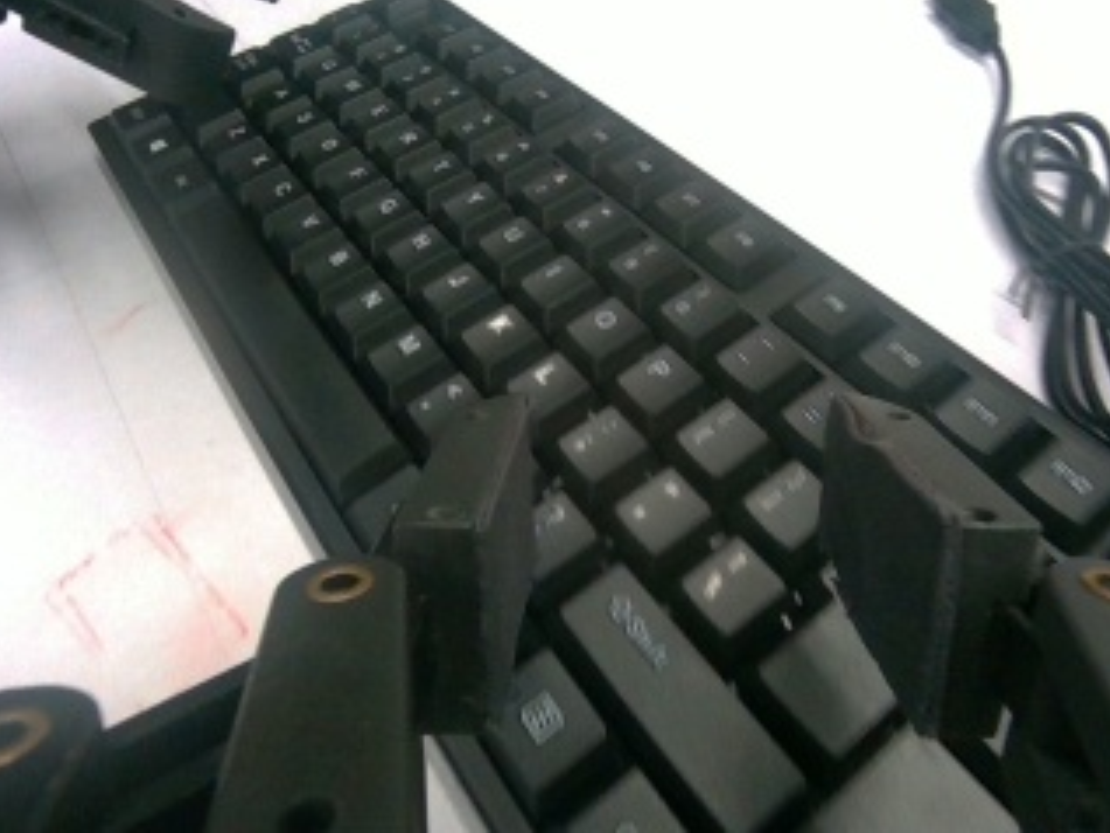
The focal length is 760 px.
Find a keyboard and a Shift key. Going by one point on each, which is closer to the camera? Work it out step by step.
Keyboard: at (435, 236), depth ≈ 19.2 cm
Shift key: at (709, 754), depth ≈ 11.6 cm
Depths: 11.6 < 19.2
Closer to the camera: Shift key
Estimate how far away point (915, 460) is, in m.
0.082
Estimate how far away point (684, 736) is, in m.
0.118
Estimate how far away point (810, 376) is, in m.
0.157
